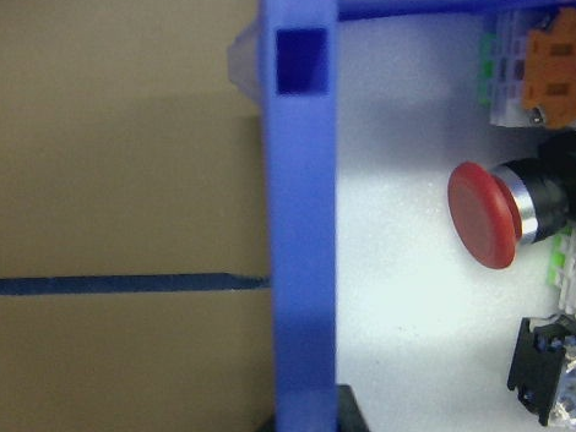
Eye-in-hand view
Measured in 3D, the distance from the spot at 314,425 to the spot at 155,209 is 201 mm.
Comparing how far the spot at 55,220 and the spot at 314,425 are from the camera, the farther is the spot at 55,220.
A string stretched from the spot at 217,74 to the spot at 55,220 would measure 110 mm.
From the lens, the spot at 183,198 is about 288 mm away.
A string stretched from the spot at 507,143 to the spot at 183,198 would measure 155 mm.
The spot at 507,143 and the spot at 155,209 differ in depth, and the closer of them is the spot at 507,143.
